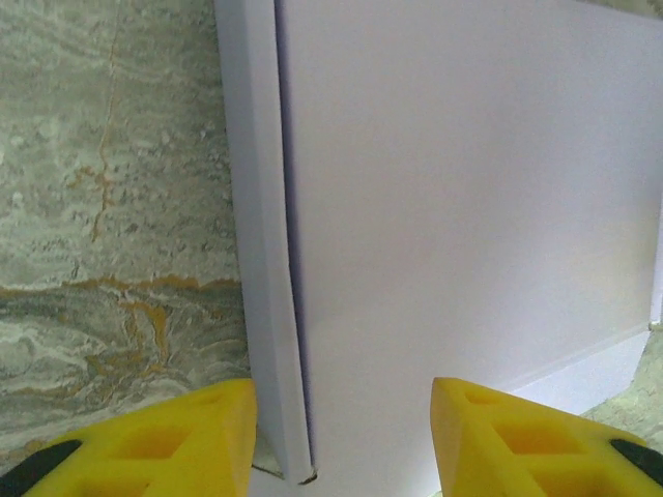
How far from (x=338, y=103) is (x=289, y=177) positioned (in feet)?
0.09

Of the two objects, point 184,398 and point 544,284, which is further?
point 544,284

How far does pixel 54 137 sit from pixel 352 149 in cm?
8.4

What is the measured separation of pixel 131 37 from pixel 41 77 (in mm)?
25

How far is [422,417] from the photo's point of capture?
0.586 ft

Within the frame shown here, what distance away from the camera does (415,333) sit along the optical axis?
6.57 inches

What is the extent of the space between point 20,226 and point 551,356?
247mm

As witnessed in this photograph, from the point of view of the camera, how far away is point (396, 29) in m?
0.13

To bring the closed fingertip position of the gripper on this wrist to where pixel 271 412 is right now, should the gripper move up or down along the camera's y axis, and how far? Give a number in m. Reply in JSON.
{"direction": "down", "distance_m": 0.022}

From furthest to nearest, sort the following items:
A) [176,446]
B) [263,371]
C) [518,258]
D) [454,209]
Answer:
[518,258], [454,209], [263,371], [176,446]

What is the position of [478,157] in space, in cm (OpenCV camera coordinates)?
(5.9, -3.8, 16.9)

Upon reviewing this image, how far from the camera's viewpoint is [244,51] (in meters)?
0.11

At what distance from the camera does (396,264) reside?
15.3 cm

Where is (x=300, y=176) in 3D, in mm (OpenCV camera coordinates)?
(-11, -22, 121)

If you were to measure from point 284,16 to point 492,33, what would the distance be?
0.09m

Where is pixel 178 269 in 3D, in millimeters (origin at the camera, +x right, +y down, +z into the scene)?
(-50, 7, 129)

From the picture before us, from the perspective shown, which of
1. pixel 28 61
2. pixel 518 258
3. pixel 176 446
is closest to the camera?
pixel 176 446

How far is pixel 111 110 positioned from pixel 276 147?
4.7 centimetres

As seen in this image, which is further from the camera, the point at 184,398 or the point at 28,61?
the point at 28,61

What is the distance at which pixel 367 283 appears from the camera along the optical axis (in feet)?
0.48

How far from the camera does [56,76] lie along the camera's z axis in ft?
0.35

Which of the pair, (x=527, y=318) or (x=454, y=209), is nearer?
(x=454, y=209)

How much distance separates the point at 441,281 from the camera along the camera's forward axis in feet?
0.56

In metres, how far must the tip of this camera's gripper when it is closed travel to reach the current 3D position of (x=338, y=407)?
0.06

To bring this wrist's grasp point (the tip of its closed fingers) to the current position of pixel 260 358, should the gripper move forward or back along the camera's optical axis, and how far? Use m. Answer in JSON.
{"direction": "forward", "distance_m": 0.044}

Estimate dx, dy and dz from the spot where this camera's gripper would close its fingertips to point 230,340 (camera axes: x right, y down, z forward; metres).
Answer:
(-0.038, -0.003, 0.048)

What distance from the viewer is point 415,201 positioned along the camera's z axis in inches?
5.98
